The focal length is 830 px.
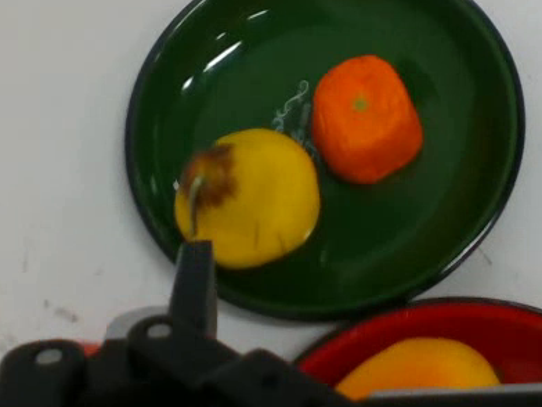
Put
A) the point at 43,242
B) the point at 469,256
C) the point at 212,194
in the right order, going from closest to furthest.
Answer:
1. the point at 212,194
2. the point at 469,256
3. the point at 43,242

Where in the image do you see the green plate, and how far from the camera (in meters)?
[441, 10], 0.491 meters

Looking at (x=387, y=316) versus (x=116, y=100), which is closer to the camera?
(x=387, y=316)

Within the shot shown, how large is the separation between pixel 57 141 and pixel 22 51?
0.07m

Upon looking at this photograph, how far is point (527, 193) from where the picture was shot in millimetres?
464

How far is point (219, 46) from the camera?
520mm

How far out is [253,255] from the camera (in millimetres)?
435

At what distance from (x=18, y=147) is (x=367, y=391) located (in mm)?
274

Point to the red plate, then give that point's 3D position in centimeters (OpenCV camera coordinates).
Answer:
(538, 331), at (12.7, 6.0, 40.4)

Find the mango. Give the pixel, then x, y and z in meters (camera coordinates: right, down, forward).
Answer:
[421, 367], at (0.069, 0.075, 0.392)

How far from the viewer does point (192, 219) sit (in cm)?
41.3

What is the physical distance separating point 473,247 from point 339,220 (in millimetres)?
79

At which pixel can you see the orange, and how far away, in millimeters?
[367,121], 440 millimeters

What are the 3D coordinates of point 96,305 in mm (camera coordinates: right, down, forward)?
(-101, 58, 484)

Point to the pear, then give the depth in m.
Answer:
(250,197), 0.414 m

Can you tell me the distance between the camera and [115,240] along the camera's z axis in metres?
0.50

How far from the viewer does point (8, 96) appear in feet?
1.78

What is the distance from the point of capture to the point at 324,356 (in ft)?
1.36

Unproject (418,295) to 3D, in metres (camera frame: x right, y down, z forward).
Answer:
(0.077, 0.048, 0.444)

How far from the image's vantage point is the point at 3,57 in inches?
21.84

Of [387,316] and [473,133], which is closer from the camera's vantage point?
[387,316]

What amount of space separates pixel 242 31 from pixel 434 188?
0.517ft
